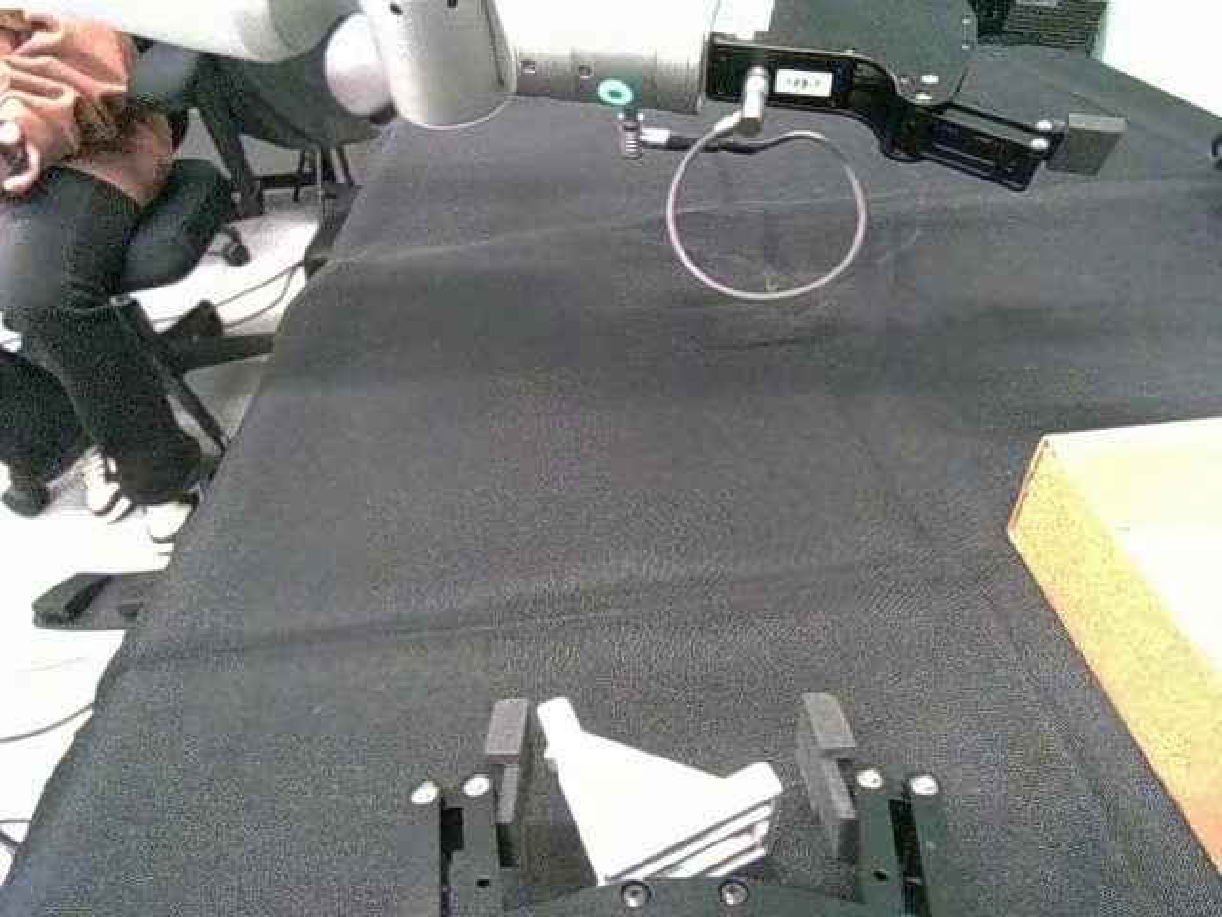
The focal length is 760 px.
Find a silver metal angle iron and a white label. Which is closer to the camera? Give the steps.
Silver metal angle iron: at (659, 805), depth ≈ 15.8 cm
White label: at (806, 86), depth ≈ 28.7 cm
Depths: 15.8 < 28.7
Closer to the camera: silver metal angle iron
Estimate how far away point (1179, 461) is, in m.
0.22
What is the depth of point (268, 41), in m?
0.31
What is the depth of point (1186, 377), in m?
0.30
